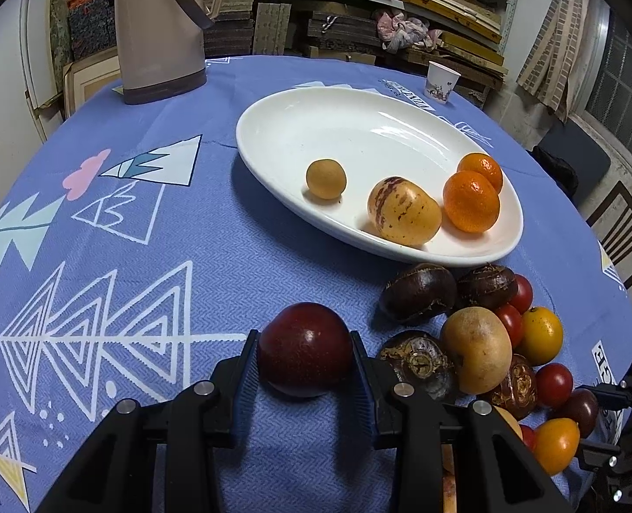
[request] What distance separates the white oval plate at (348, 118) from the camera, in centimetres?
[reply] 27.6 cm
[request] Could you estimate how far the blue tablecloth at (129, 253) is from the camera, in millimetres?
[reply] 145 mm
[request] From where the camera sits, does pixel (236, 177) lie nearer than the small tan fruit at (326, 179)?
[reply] no
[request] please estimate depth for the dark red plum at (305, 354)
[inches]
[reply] 3.6 in
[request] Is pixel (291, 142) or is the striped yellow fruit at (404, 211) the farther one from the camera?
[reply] pixel (291, 142)
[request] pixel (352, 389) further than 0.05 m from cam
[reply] yes
